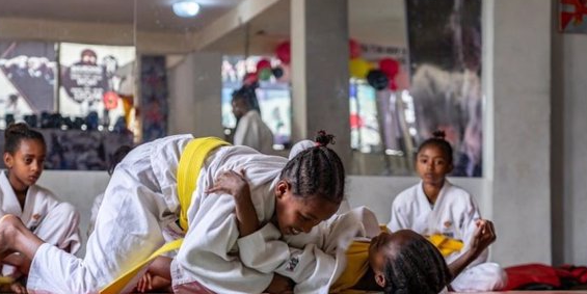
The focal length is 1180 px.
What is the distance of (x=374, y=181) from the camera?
8482mm

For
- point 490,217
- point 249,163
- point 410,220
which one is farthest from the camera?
point 490,217

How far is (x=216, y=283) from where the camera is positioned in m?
3.84

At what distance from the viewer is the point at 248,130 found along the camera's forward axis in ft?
27.6

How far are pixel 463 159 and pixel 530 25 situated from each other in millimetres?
1115

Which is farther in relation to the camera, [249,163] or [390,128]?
[390,128]

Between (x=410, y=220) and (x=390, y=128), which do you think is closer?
(x=410, y=220)

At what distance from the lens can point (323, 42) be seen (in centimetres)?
856

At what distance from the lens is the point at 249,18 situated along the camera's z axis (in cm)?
839

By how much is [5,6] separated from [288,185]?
4.44 m

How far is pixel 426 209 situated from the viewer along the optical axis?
7.19 metres

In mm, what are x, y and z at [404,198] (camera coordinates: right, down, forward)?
(695, 325, 7377)

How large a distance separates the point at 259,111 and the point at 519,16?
6.87ft

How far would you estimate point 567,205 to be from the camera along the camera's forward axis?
29.8ft

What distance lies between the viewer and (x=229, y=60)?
27.6 feet

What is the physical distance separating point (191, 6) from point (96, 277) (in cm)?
428

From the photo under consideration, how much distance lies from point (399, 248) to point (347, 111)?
183 inches

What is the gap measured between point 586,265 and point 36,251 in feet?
18.1

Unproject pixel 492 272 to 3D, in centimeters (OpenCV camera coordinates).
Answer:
(116, 73, 685)

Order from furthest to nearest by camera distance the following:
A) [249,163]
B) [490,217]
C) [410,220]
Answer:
[490,217] → [410,220] → [249,163]

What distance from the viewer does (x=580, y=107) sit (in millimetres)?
9139

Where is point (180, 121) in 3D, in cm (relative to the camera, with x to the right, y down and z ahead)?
(-79, -18, 819)

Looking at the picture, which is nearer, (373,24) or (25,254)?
(25,254)
